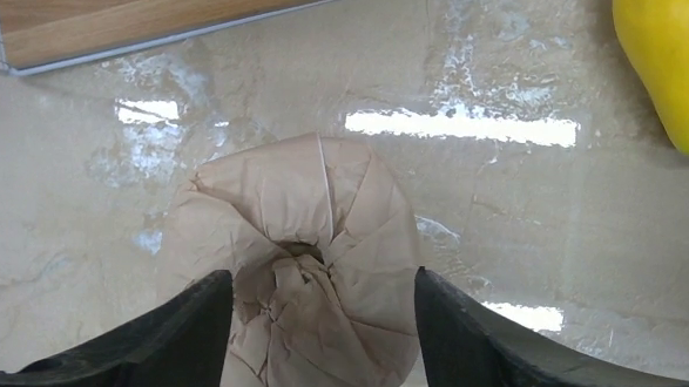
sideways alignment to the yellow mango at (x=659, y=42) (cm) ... 15.2 right
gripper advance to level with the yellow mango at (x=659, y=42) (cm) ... 11.4
